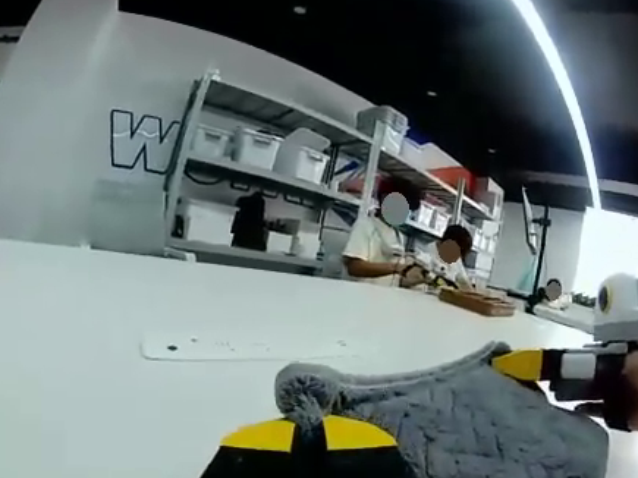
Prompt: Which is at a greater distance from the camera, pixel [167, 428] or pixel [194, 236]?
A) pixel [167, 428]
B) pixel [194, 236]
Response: B)

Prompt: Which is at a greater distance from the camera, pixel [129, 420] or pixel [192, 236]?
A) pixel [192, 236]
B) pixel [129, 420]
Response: A)

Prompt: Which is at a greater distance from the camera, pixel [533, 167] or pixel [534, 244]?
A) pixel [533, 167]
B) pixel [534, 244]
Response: A)

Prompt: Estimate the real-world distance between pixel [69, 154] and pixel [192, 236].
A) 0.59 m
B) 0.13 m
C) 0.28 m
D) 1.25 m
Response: D)

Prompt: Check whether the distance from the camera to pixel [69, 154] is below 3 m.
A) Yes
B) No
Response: A)

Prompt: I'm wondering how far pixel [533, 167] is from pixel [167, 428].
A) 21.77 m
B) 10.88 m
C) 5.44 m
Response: C)

